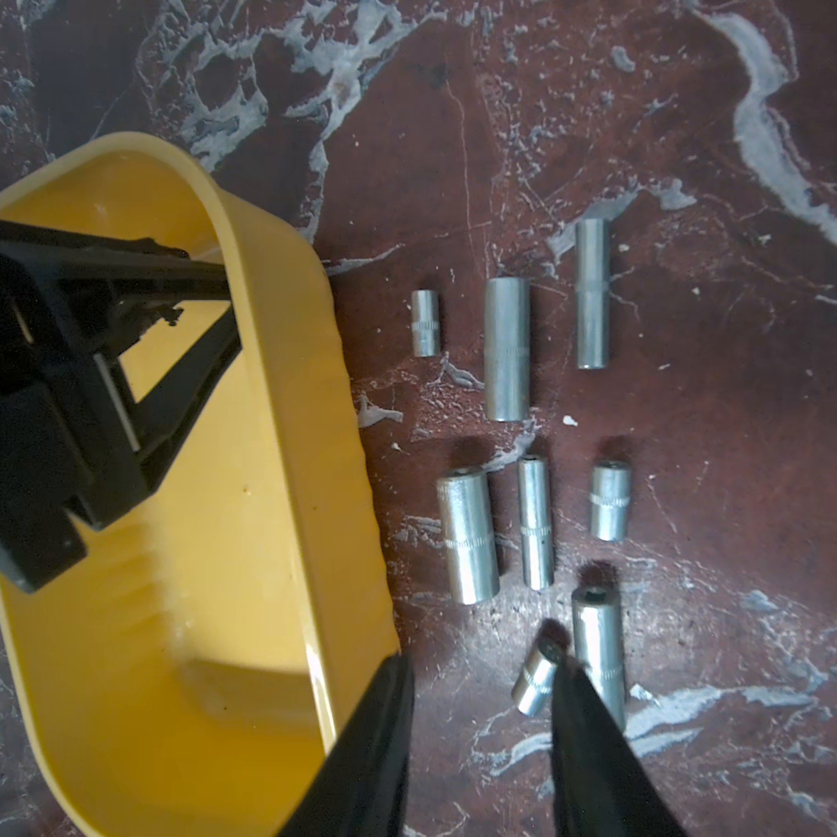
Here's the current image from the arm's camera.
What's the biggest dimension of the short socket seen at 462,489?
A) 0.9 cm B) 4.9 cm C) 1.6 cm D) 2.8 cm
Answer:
B)
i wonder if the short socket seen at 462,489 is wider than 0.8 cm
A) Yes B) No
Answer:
A)
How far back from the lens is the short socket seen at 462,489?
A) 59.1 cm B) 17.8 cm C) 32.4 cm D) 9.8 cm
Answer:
B)
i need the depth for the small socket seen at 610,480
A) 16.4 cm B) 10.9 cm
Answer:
A)
